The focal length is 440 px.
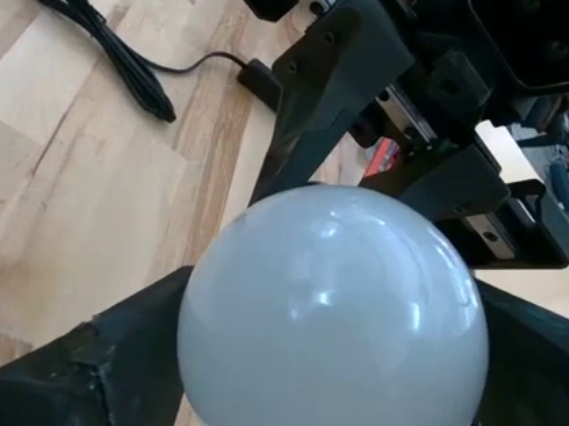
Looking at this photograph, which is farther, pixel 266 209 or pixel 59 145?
pixel 59 145

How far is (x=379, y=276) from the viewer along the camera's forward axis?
0.073 metres

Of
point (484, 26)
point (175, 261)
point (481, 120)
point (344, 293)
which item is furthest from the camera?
point (175, 261)

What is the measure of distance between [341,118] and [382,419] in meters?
0.103

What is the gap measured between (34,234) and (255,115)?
24.7 centimetres

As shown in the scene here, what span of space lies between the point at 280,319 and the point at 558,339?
0.147 feet

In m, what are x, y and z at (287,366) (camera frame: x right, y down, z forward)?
(0.000, 0.025, 0.071)

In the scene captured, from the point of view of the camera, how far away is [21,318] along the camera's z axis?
22.5 cm

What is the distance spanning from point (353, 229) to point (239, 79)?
0.382 meters

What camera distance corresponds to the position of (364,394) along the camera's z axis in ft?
0.228

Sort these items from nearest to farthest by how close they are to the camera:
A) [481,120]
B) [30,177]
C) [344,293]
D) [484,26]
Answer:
[344,293] < [484,26] < [481,120] < [30,177]

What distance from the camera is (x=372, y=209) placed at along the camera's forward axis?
0.080m

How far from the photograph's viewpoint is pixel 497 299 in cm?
8.6

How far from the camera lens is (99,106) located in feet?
1.000

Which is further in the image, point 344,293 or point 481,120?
point 481,120

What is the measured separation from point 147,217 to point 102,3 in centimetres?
17.5

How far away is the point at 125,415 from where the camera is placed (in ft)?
0.219

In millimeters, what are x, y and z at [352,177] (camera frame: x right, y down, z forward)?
(83, -44, 539)

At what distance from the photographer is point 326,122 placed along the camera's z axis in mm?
147

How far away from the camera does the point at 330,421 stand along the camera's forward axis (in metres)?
0.070

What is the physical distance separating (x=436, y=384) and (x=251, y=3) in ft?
0.569

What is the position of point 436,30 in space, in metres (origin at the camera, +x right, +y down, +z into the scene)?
(0.056, -0.067, 0.162)

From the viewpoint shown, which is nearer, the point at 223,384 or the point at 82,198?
the point at 223,384
